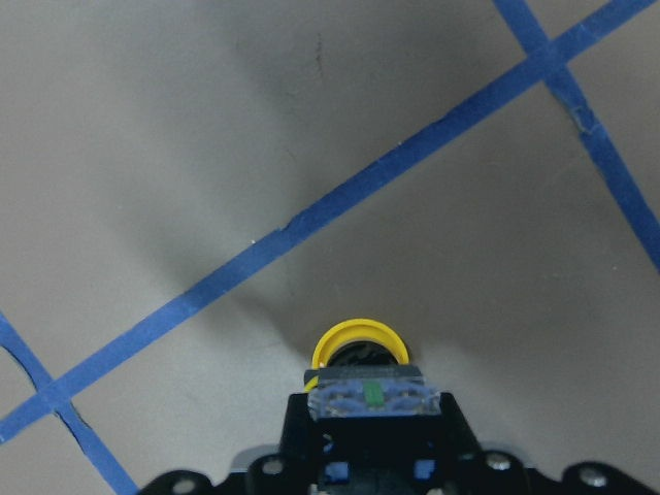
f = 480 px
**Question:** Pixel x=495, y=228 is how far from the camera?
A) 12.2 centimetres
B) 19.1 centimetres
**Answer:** B

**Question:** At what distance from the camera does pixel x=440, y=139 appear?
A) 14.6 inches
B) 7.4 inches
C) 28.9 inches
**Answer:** B

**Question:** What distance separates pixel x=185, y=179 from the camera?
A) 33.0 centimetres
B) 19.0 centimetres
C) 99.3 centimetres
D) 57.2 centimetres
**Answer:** B

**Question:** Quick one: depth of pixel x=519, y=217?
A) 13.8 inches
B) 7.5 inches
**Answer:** B

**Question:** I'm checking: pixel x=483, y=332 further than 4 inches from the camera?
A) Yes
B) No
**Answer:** A

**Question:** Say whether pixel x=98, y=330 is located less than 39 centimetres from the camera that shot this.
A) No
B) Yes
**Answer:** B

